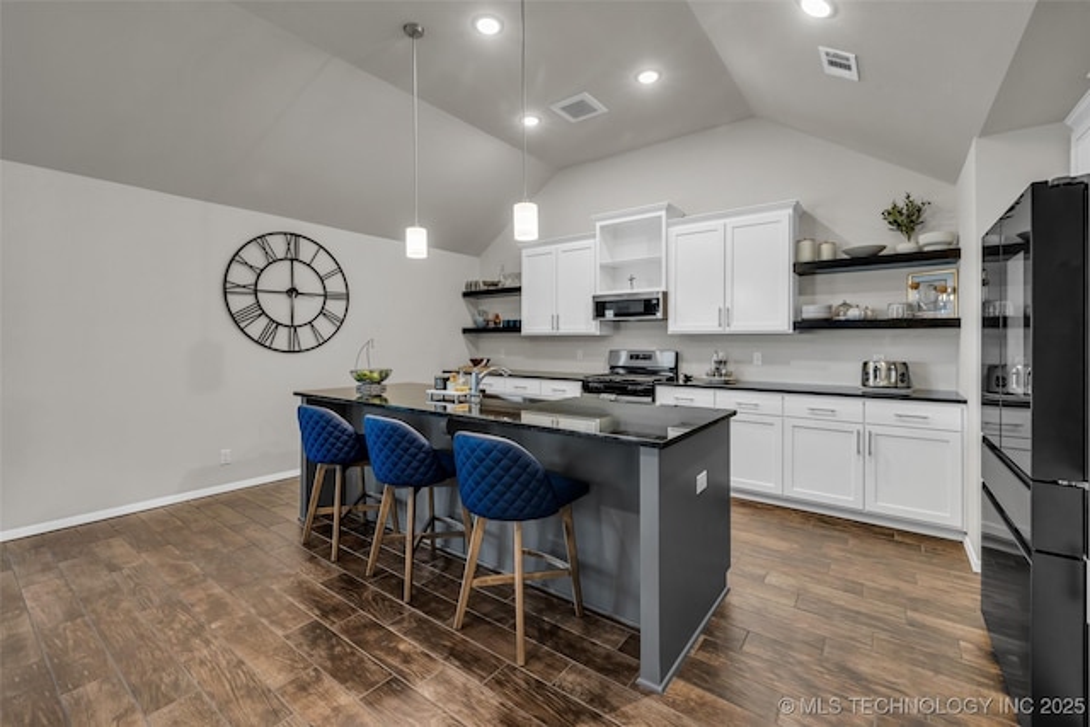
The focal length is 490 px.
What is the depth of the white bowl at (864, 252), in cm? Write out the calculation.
Edges: (842, 251), (886, 248)
True size: about 33.8 cm
Size in pixels = sqrt((886 - 842)^2 + (251 - 248)^2) = 44 px
Depth = focal length * true size / size in pixels = 490 * 33.8 / 44 = 376.4 cm
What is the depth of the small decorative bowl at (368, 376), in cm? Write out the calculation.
Edges: (350, 373), (392, 373)
True size: about 28.5 cm
Size in pixels = 392 - 350 = 42 px
Depth = focal length * true size / size in pixels = 490 * 28.5 / 42 = 332.5 cm
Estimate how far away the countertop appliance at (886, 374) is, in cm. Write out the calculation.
Edges: (861, 373), (910, 374)
True size: about 37.2 cm
Size in pixels = sqrt((910 - 861)^2 + (374 - 373)^2) = 49 px
Depth = focal length * true size / size in pixels = 490 * 37.2 / 49 = 372.0 cm
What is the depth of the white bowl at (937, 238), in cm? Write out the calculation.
Edges: (916, 240), (957, 238)
True size: about 29.0 cm
Size in pixels = sqrt((957 - 916)^2 + (240 - 238)^2) = 41 px
Depth = focal length * true size / size in pixels = 490 * 29.0 / 41 = 346.6 cm
